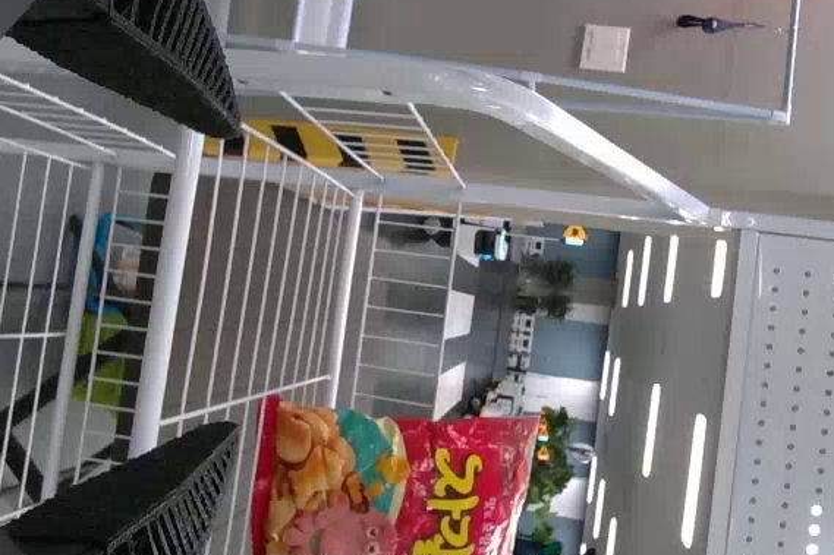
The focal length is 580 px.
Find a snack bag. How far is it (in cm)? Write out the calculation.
Pixel: (412, 503)
Edge pixels: (253, 508), (514, 529)
Apparent span = √((514 − 253)² + (529 − 508)²) = 262 px
Actual span ≈ 20.9 cm
Depth = focal length × actual span ÷ apparent span = 580 × 20.9 ÷ 262 = 46.3 cm
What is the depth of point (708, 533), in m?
0.476
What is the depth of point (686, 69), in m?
1.482
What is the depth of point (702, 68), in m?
1.475
